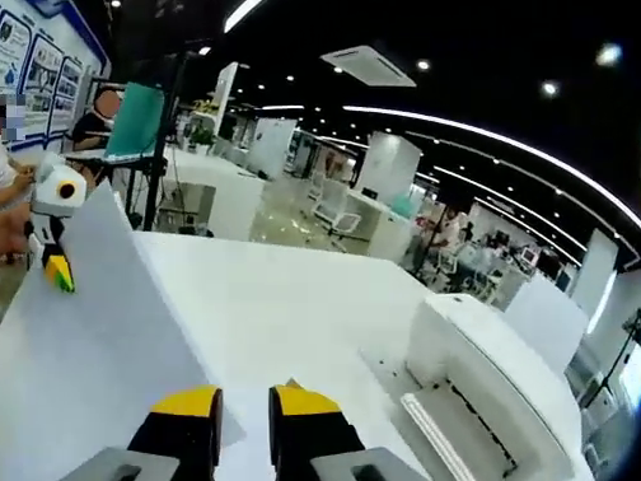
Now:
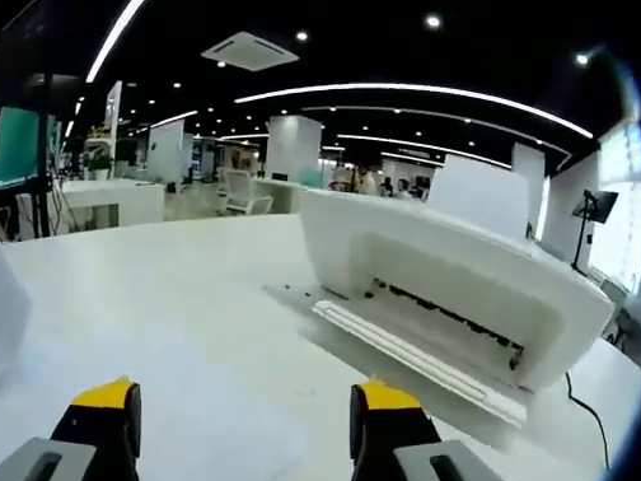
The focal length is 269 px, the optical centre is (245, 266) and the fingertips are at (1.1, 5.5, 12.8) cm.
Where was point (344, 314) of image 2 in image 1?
[418, 409]
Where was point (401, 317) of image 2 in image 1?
[452, 414]
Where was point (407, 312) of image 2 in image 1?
[457, 410]
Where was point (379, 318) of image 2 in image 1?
[437, 412]
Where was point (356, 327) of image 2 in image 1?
[423, 422]
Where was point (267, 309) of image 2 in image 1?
[360, 378]
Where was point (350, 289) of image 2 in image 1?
[426, 381]
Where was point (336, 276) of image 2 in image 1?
[420, 368]
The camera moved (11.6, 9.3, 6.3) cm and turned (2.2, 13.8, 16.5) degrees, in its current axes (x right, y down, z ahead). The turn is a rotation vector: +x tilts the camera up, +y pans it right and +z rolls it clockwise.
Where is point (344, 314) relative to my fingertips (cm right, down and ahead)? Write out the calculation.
Match in image 1: (418, 409)
Lens distortion: too large to triangulate
Depth ≈ 26.2 cm
Right of the camera ≈ 10.2 cm
Down from the camera ≈ 5.0 cm
Offset = (right, down, depth) - fingertips = (10.2, 5.0, 26.2) - (1.1, 5.5, 12.8) = (9.1, -0.5, 13.4) cm
Is that point where the fingertips would close? no
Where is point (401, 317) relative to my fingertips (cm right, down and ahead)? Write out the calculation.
Match in image 1: (452, 414)
Lens distortion: too large to triangulate
Depth ≈ 29.5 cm
Right of the camera ≈ 19.8 cm
Down from the camera ≈ 6.5 cm
Offset = (right, down, depth) - fingertips = (19.8, 6.5, 29.5) - (1.1, 5.5, 12.8) = (18.7, 1.0, 16.7) cm
Is that point where the fingertips would close? no
